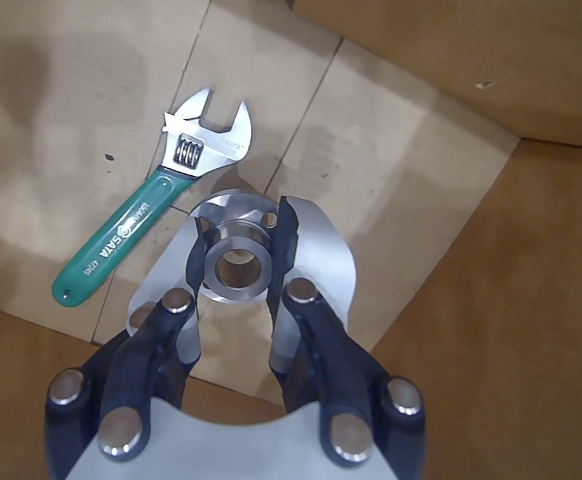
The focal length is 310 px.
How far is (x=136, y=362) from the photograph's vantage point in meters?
0.067

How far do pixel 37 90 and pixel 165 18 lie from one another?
0.074 m

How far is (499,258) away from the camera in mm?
163

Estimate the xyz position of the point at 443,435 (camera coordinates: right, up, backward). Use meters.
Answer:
(0.072, -0.094, -0.155)

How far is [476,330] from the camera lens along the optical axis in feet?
0.526

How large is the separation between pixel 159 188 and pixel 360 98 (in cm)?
11.2

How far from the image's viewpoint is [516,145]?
0.175 m

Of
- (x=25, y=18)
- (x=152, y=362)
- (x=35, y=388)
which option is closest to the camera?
(x=152, y=362)

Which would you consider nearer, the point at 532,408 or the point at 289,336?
the point at 289,336

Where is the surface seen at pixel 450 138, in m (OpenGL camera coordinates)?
(0.083, 0.054, -0.169)

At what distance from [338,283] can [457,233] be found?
0.121 meters

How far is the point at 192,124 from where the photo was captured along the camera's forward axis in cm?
14.0

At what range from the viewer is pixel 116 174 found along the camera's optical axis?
14.9cm

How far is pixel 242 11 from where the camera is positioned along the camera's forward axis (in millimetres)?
132

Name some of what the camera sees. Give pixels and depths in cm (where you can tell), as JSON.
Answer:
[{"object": "cardboard box", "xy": [38, 60], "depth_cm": 12.3}, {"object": "flanged steel bushing", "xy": [234, 272]}, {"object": "green-handled adjustable wrench", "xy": [152, 206], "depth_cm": 15.2}]

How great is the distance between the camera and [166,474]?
5.1 centimetres

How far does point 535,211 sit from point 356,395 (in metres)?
0.141

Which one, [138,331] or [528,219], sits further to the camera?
[528,219]
